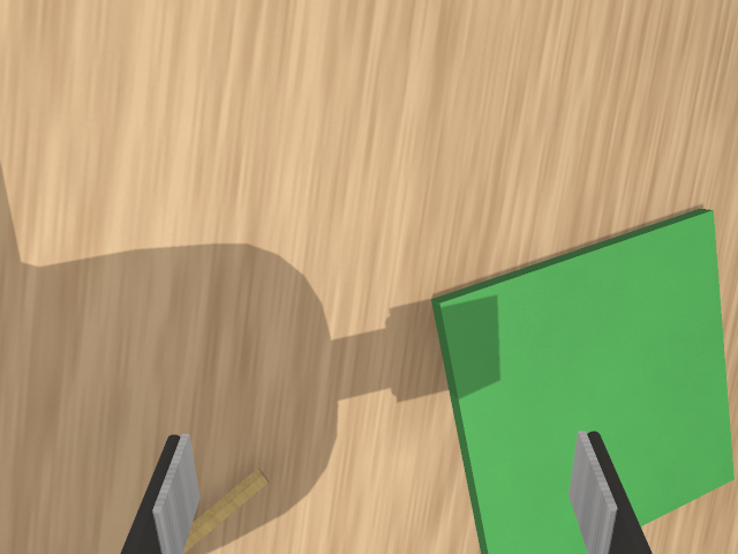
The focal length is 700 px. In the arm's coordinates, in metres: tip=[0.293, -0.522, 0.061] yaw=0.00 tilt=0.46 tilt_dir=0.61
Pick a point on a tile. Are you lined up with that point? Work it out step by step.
Tile: at (589, 368)
Spot straight below the gripper: (323, 397)
Offset right in the picture ≈ 0.082 m
Offset up in the picture ≈ -0.002 m
Picture right, in the arm's axes = (cos(yaw), sin(yaw)) = (cos(0.00), sin(0.00)) = (1.000, 0.000)
Picture up, in the arm's axes = (-sin(yaw), cos(yaw)) = (0.000, 1.000)
Move = offset right * picture right + offset up * picture up = 0.082 * (1.000, 0.000) + (-0.002) * (0.000, 1.000) = (0.082, -0.002) m
New position = tip + move = (0.293, -0.522) + (0.082, -0.002) = (0.375, -0.524) m
Distance to move = sqrt(0.082^2 + (-0.002)^2) = 0.082 m
Lined up (within 0.02 m)? 0.082 >= 0.02, so no
